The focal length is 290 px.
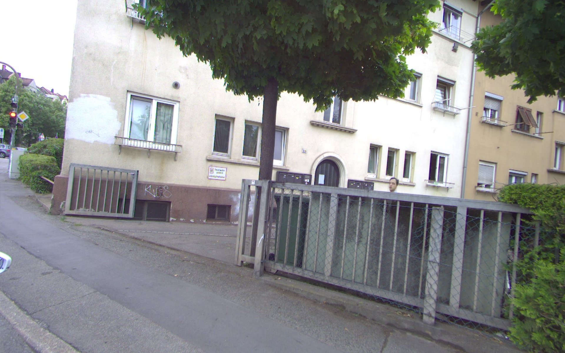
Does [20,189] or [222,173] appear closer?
[222,173]

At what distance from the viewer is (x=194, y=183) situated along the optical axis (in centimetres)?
776

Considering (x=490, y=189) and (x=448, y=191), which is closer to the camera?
(x=448, y=191)

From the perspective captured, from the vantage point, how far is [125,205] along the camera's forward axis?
7097 mm

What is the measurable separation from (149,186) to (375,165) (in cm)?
760

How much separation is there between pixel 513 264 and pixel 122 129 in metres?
7.71

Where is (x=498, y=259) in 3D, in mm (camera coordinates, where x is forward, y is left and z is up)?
(2768, -2047, -685)

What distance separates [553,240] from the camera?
8.20ft

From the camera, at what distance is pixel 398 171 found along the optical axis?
10877 millimetres

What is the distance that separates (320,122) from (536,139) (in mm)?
12252

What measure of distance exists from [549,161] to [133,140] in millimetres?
18715

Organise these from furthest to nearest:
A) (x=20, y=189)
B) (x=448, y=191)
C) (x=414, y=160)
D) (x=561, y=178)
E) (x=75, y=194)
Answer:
(x=561, y=178) > (x=448, y=191) > (x=414, y=160) > (x=20, y=189) > (x=75, y=194)

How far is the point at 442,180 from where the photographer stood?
12.3 meters

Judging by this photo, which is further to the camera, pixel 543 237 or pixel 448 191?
pixel 448 191

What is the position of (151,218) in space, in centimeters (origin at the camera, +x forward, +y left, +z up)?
(741, 336, -83)

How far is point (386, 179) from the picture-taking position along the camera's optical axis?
35.3 feet

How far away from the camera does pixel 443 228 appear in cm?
277

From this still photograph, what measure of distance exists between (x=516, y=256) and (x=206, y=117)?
7.03 metres

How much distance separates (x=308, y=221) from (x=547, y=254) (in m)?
2.49

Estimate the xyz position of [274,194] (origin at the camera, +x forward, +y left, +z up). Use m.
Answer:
(3.88, 0.13, -0.13)

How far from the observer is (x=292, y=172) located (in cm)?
897

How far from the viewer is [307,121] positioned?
30.0 ft

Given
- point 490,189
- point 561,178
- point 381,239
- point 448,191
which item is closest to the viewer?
point 381,239
